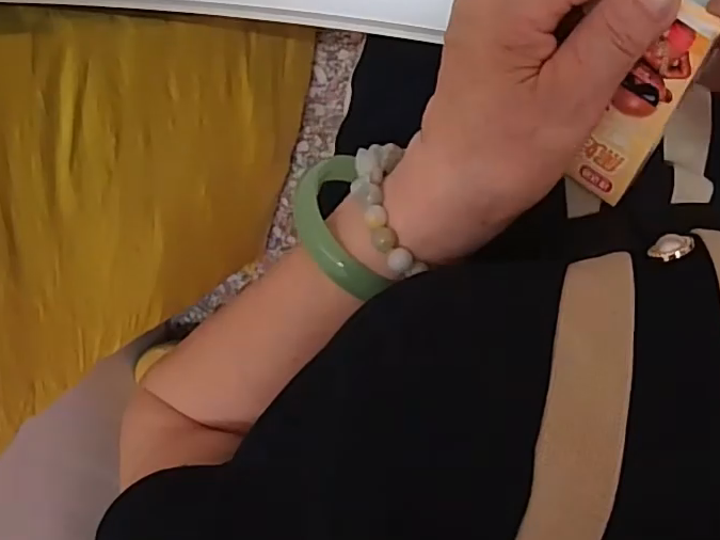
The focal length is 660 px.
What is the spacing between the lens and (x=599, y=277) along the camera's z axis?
0.672ft

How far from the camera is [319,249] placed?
0.874 feet

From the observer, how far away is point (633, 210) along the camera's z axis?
25.9 centimetres

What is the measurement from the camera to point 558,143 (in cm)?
20.5

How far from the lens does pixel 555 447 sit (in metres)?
0.17

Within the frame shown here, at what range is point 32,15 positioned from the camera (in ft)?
1.75

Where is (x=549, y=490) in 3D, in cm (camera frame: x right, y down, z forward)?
(5.0, 6.2, 16.9)

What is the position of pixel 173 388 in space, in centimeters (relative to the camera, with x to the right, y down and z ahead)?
(-10.0, 6.1, 33.2)

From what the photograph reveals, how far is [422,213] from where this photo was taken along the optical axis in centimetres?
23.7

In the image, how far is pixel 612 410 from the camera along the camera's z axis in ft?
0.57

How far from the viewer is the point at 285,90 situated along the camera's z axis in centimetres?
97.6
